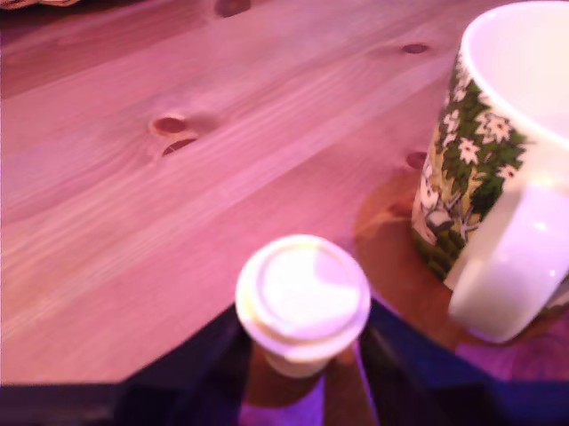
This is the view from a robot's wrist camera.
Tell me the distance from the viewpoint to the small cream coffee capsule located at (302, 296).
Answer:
9.3 cm.
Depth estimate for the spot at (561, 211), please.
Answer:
9.0 cm.
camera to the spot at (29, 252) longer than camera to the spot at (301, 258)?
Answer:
Yes.
